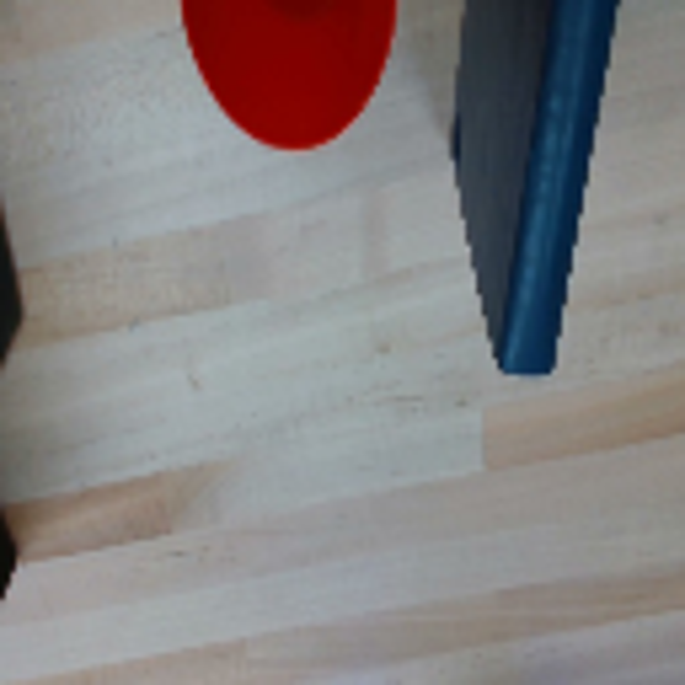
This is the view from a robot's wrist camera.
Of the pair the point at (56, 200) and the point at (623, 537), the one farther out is the point at (623, 537).
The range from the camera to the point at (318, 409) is 0.36 m.
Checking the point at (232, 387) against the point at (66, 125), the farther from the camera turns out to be the point at (232, 387).
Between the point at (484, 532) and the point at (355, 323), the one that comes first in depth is the point at (355, 323).
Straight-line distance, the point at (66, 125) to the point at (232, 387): 0.12 m.
